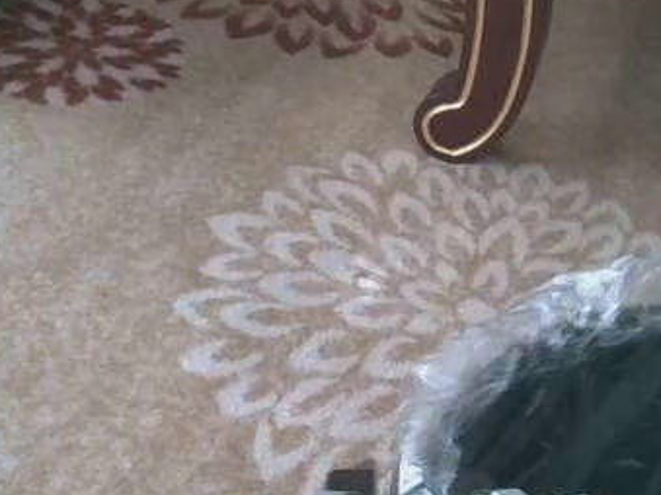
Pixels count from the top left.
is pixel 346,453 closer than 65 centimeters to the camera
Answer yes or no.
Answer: Yes
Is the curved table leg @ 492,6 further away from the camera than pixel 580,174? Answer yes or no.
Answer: No
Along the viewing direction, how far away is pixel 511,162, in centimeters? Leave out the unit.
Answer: 76.4
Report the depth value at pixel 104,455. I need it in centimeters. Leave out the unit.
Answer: 47.8
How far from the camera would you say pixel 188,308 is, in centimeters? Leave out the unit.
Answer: 57.6
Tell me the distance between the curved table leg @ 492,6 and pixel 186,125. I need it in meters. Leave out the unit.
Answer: 0.300
